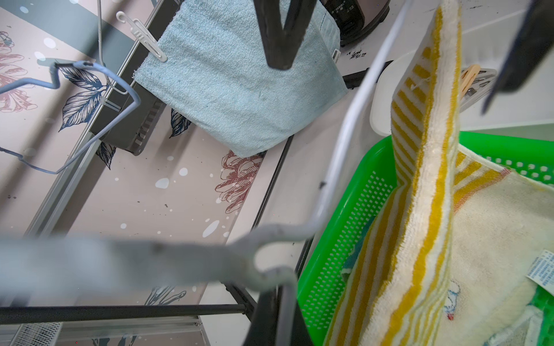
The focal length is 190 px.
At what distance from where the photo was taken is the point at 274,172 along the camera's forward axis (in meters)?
0.578

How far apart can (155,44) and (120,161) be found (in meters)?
0.315

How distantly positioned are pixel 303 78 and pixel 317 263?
32.5 cm

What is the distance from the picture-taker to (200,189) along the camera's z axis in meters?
0.611

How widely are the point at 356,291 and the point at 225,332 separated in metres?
0.404

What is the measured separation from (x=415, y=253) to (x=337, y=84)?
1.158 feet

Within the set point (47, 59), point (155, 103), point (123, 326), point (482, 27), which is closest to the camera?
point (482, 27)

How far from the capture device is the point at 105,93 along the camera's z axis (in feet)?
1.433

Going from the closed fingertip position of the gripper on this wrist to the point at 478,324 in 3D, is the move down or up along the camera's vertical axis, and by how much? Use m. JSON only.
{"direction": "down", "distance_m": 0.095}

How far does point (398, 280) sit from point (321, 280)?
194 mm

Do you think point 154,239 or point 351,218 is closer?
point 351,218

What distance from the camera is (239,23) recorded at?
1.050ft

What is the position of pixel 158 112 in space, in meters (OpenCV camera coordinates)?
(-0.228, -0.103, 0.378)

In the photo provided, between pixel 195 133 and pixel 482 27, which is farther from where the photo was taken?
pixel 195 133

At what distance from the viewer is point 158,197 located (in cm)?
54.7

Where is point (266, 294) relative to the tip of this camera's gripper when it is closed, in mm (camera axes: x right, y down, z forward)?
(-4, -4, -18)

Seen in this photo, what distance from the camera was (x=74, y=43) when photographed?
415mm

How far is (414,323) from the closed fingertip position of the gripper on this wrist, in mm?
98

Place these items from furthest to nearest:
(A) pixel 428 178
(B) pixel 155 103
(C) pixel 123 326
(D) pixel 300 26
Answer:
(C) pixel 123 326 > (B) pixel 155 103 > (A) pixel 428 178 > (D) pixel 300 26

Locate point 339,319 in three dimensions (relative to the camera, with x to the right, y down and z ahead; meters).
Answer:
(0.085, 0.188, 0.261)

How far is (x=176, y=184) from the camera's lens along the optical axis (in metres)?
0.570

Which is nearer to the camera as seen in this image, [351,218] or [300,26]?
[300,26]

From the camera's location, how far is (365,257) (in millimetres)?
257

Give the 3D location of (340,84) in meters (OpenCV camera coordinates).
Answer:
(0.132, -0.162, 0.398)

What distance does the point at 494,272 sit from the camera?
201mm

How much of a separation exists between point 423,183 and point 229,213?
62.4 cm

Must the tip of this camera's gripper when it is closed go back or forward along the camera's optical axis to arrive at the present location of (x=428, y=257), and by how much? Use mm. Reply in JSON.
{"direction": "forward", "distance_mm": 21}
